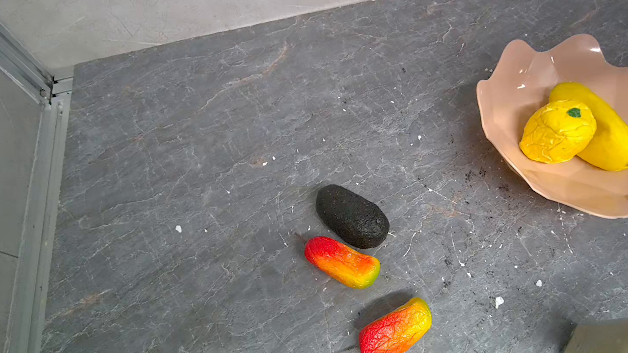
If a vertical crop line were drawn between the red-to-yellow fruit at (388, 336) and the mango-like fruit at (560, 129), which side, left or right, should you keep to retain the red-to-yellow fruit at (388, 336)? Answer: left
If this photo were rotated 90 degrees counterclockwise, would the mango-like fruit at (560, 129) end up nearer the bottom or top? Answer: top
